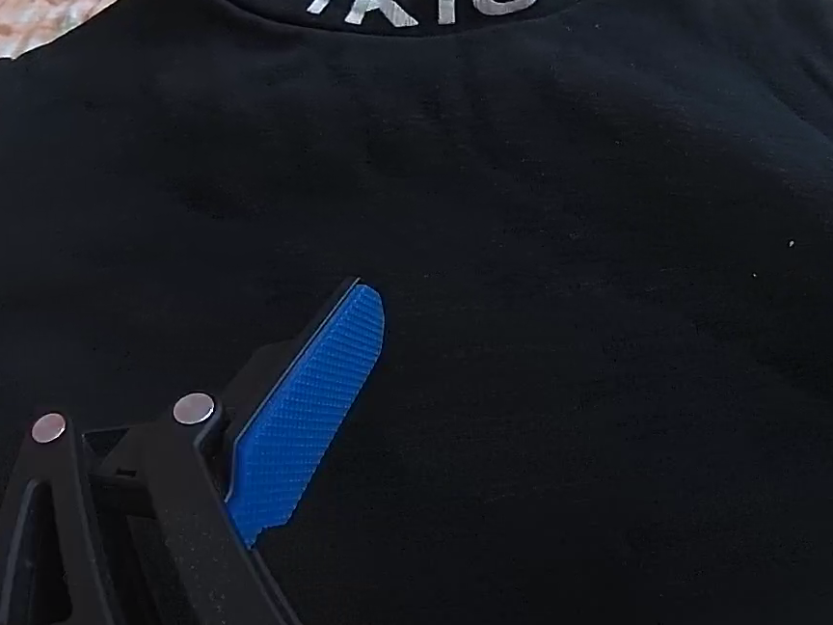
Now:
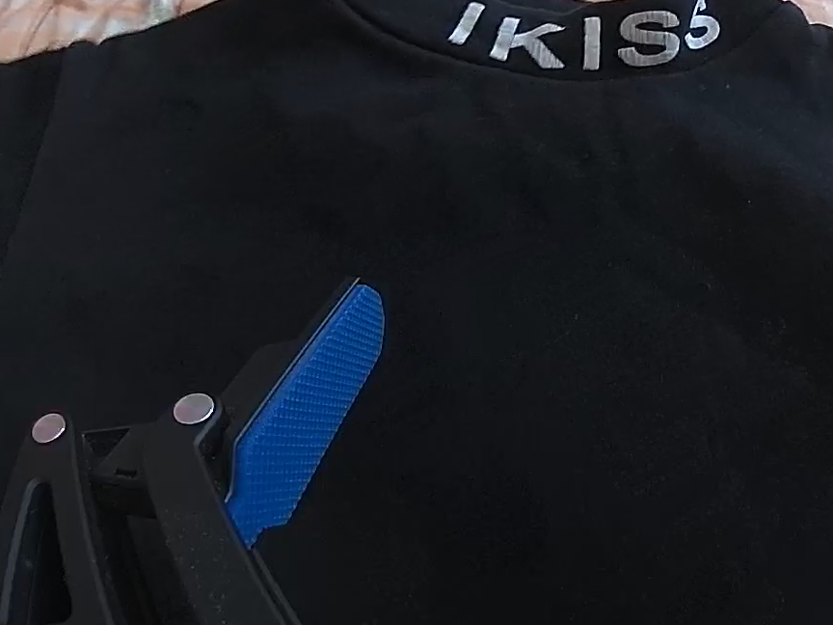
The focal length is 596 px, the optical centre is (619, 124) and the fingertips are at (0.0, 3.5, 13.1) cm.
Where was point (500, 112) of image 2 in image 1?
[356, 74]
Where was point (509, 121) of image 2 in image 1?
[363, 81]
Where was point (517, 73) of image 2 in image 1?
[374, 35]
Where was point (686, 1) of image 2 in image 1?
out of view
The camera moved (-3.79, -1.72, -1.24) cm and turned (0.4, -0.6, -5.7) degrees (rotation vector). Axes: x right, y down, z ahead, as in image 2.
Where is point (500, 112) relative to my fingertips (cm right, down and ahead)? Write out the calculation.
Match in image 1: (356, 74)
Lens distortion: too large to triangulate
Depth by eye ≈ 17.0 cm
Right of the camera = (x - centre x) · depth / focal length = (500 - 619) · 17.0 / 596 = -3.4 cm
Down from the camera = (y - centre y) · depth / focal length = (112 - 124) · 17.0 / 596 = -0.3 cm
From the fingertips = (right, down, depth) - fingertips = (-3.4, -0.3, 17.0) - (0.0, 3.5, 13.1) = (-3.4, -3.8, 3.9) cm
Between the fingers? no
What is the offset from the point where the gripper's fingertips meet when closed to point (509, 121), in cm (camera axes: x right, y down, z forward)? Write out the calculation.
Match in image 1: (363, 81)
Lens distortion: too large to triangulate
Depth by eye ≈ 17.0 cm
Right of the camera = (x - centre x) · depth / focal length = (509 - 619) · 17.0 / 596 = -3.1 cm
Down from the camera = (y - centre y) · depth / focal length = (121 - 124) · 17.0 / 596 = -0.1 cm
From the fingertips = (right, down, depth) - fingertips = (-3.1, -0.1, 17.0) - (0.0, 3.5, 13.1) = (-3.1, -3.6, 3.9) cm
Between the fingers? no
